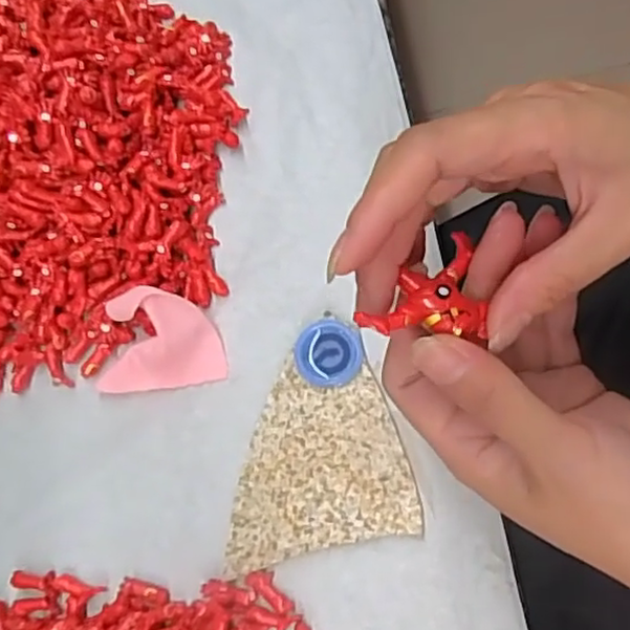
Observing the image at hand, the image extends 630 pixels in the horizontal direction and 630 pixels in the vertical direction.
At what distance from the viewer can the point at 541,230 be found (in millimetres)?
218

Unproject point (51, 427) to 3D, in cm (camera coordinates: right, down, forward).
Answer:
(-12.0, 5.2, 33.6)

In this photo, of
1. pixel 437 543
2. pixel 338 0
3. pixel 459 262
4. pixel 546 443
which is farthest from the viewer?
pixel 338 0

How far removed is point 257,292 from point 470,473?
0.486 feet

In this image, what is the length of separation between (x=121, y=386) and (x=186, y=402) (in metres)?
0.030

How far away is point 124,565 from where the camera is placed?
0.317 metres

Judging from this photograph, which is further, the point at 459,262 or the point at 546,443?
the point at 459,262

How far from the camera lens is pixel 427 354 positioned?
202mm

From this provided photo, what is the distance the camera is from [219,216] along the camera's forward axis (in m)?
0.346

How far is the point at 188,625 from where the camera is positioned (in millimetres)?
295

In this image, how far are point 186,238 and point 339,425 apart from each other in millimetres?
114

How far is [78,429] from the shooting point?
0.333 metres

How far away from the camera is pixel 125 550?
0.318 m

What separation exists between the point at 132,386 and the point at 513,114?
0.215 metres

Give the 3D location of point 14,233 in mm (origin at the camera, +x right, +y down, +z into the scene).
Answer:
(-138, -38, 337)

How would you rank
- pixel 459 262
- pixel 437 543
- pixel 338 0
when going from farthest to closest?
pixel 338 0 > pixel 437 543 > pixel 459 262

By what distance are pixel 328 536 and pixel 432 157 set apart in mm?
178

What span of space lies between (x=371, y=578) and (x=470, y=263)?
15.1 centimetres

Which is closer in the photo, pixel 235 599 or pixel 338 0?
pixel 235 599

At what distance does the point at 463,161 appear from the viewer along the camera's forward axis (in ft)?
0.606

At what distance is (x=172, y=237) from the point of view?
1.078ft

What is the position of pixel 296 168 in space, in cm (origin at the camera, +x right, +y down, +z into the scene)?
(-0.7, -7.2, 34.2)
